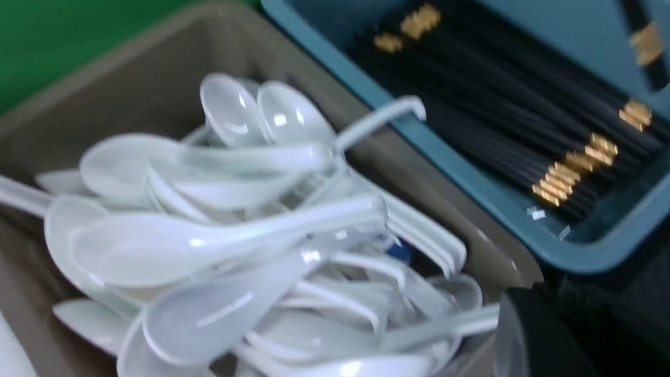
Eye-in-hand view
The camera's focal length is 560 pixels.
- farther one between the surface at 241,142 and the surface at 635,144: surface at 635,144
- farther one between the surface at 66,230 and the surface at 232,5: surface at 232,5
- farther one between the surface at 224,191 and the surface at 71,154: surface at 71,154
